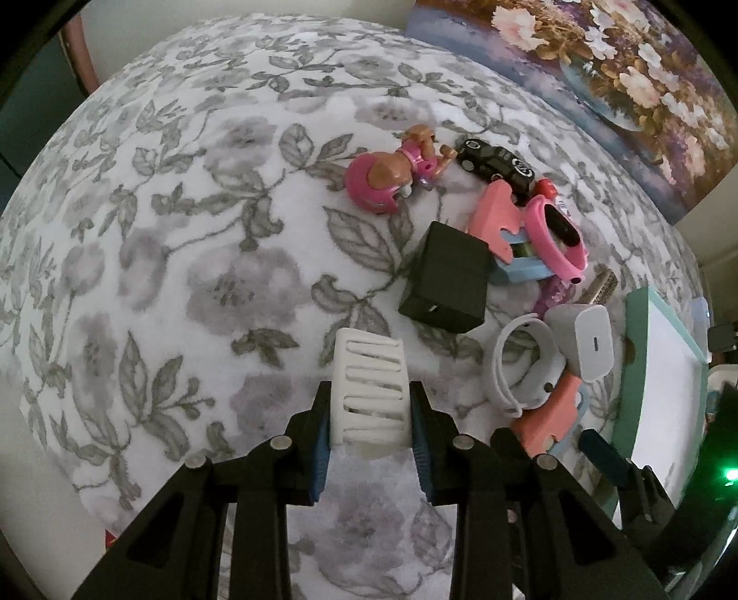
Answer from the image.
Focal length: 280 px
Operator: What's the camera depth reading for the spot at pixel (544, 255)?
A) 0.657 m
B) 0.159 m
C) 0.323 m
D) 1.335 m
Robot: B)
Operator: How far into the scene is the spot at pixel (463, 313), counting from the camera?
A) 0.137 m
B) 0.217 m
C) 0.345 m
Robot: A)
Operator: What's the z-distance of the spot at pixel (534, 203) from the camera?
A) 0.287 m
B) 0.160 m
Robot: B)
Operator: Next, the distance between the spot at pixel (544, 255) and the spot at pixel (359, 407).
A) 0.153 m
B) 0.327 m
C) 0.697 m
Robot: A)
